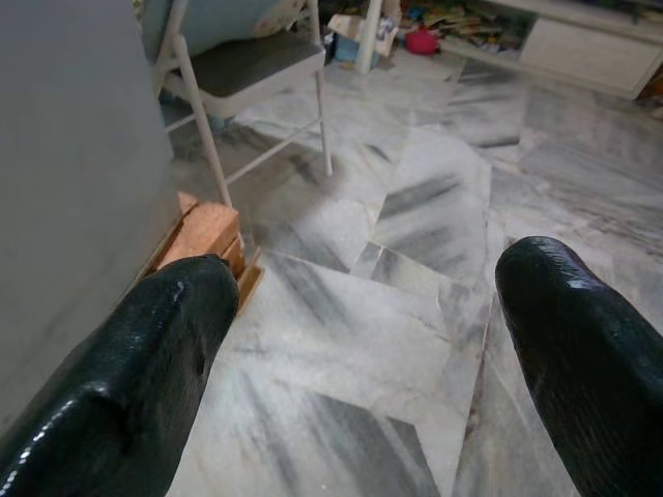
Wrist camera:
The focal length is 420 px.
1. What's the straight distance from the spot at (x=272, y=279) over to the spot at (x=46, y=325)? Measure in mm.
That's roughly 538 mm.
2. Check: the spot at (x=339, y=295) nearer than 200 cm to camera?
yes
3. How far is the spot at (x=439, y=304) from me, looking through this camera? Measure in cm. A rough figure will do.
The spot at (x=439, y=304) sits about 103 cm away.
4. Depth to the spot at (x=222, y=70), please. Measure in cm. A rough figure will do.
Maybe 87 cm.
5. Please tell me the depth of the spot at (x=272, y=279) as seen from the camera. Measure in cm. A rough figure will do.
It's about 102 cm away.
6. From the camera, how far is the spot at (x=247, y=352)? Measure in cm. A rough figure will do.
About 89 cm from the camera.
